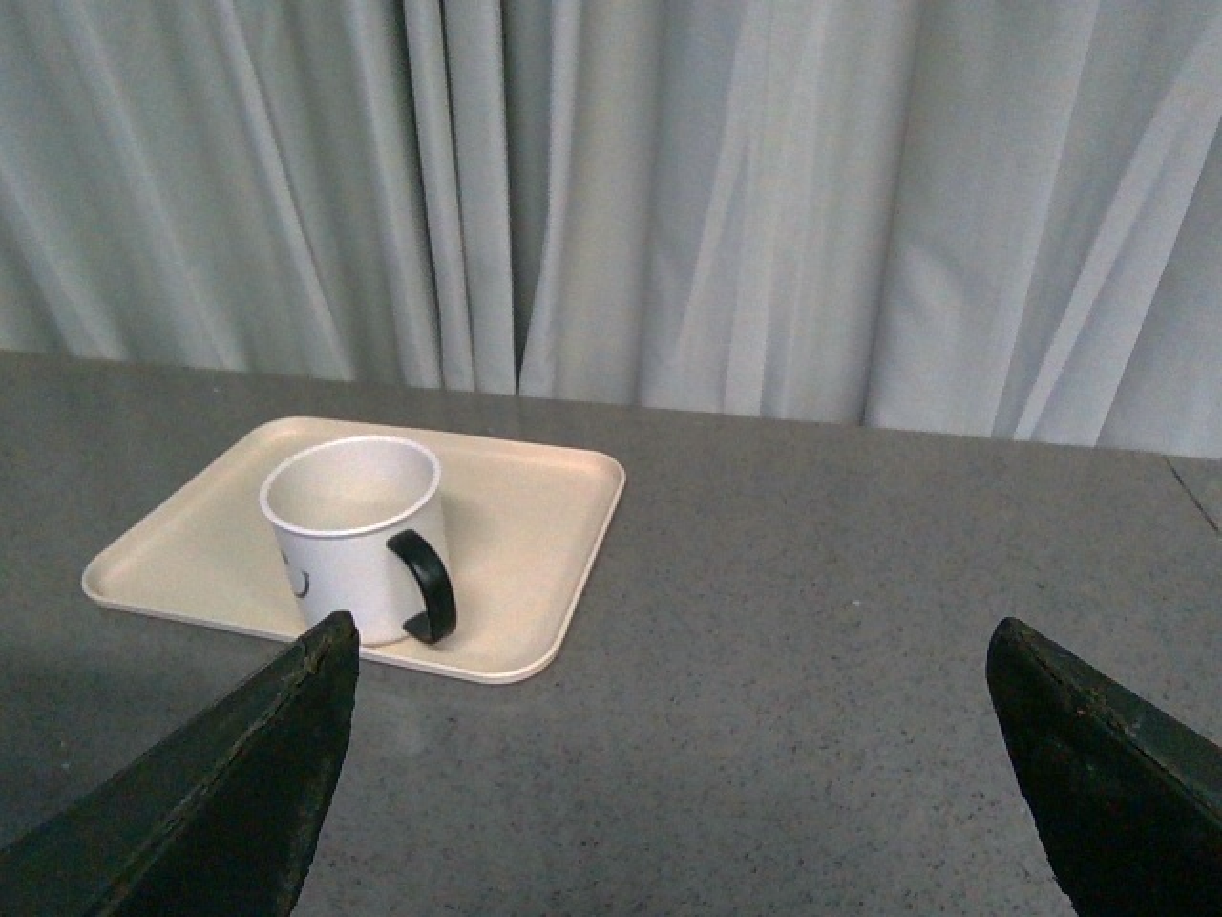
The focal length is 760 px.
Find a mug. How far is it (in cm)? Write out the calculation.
Location: (350, 505)
Opposite edges: (345, 439), (367, 644)
Span in pixels = √((367 - 345)² + (644 - 439)²) = 206 px
Real span ≈ 12.0 cm
Distance from the camera = focal length × real span / span in pixels = 760 × 12.0 / 206 = 44.3 cm
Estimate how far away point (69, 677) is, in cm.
41.2
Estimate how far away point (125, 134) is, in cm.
61.9
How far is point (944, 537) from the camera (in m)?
0.51
